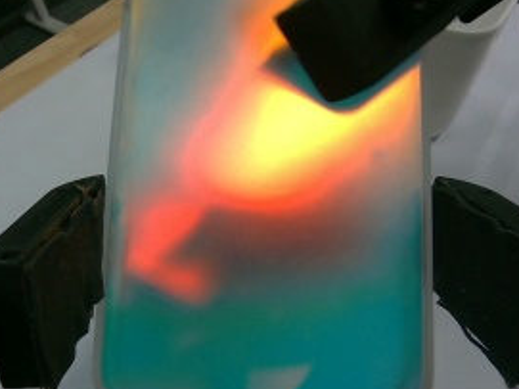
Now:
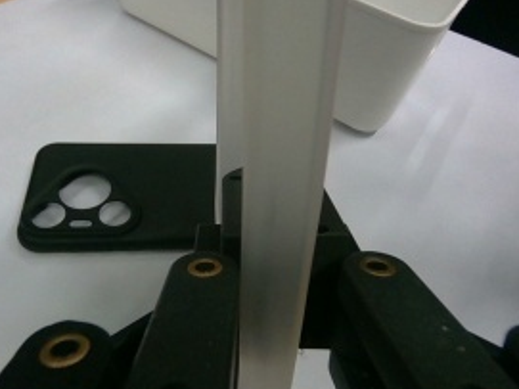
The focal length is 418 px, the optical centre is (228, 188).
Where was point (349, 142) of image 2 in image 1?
hidden
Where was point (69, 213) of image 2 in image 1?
hidden
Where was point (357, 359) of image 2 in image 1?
on the gripper
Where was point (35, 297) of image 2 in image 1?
hidden
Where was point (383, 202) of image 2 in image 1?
hidden
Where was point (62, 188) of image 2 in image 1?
hidden
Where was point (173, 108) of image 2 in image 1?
hidden
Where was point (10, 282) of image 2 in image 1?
hidden
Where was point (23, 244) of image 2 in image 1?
hidden
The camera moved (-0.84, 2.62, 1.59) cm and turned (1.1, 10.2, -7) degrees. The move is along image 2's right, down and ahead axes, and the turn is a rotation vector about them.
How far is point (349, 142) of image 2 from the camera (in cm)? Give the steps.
Same point in image 1: hidden, so can't triangulate
Depth by eye ≈ 31.1 cm
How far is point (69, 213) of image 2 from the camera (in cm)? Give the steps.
Same point in image 1: hidden, so can't triangulate
Depth by eye ≈ 22.7 cm
